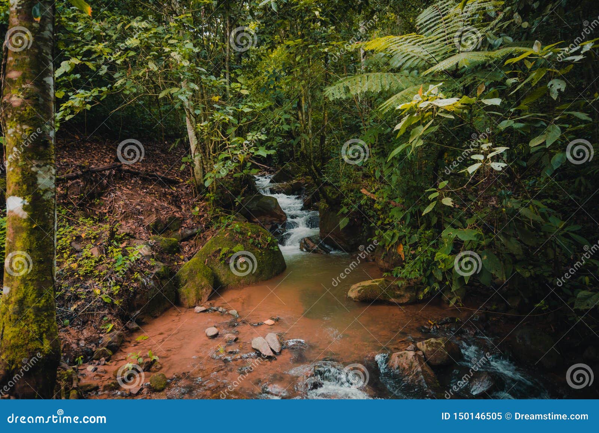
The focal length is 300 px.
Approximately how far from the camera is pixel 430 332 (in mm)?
4020

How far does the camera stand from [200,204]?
20.9ft

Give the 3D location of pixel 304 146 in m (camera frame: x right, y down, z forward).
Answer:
(0.11, -1.61, 6.90)

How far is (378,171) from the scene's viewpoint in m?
4.84

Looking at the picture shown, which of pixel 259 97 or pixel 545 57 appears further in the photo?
pixel 259 97

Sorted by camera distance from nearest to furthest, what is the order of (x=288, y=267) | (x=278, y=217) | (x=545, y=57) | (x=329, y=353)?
1. (x=545, y=57)
2. (x=329, y=353)
3. (x=288, y=267)
4. (x=278, y=217)

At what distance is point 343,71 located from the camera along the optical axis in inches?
249

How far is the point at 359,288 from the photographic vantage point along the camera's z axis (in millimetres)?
4949

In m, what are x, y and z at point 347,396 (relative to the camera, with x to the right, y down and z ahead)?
(0.49, 1.81, 3.03)

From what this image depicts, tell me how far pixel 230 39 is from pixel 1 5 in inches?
143

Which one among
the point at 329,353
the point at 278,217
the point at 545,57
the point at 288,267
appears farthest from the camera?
the point at 278,217

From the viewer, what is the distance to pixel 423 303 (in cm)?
471

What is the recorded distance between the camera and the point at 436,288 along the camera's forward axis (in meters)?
4.54

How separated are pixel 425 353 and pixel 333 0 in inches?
229

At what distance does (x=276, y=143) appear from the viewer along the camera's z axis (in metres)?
5.53

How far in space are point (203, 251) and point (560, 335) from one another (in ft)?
17.0

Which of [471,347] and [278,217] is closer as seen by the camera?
[471,347]

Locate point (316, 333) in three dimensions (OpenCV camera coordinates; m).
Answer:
(0.23, 1.58, 4.05)

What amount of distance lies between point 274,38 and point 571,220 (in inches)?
234

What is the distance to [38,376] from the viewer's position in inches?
92.7

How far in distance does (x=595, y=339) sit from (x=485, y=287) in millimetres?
1325

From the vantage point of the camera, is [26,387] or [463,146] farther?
[463,146]

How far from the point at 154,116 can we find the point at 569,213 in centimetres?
927
